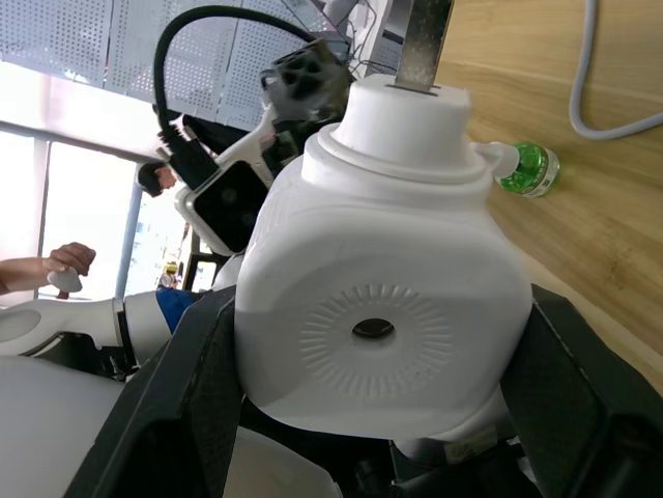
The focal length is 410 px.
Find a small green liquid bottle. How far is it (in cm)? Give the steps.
Pixel: (537, 170)
Endpoints: (519, 193), (542, 146)
Span in the image = sqrt((542 - 519)**2 + (193 - 146)**2) = 52 px
Actual span ~ 4.3 cm
Depth = focal length * actual span / span in the image = 410 * 4.3 / 52 = 33.9 cm
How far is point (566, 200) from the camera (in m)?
0.338
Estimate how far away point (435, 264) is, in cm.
7.1
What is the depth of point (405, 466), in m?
0.419
